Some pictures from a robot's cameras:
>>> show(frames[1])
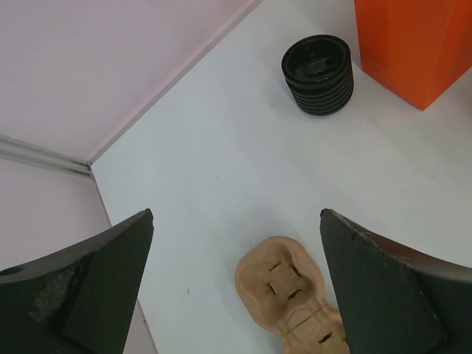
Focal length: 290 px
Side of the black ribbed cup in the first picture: right.
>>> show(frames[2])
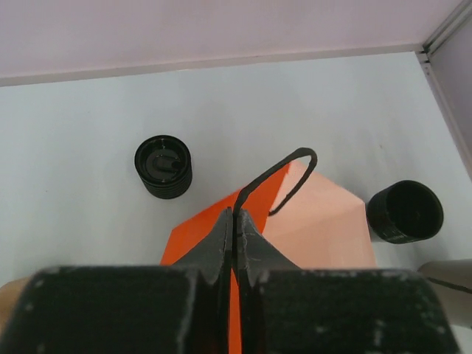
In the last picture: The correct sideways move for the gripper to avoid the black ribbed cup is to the right.
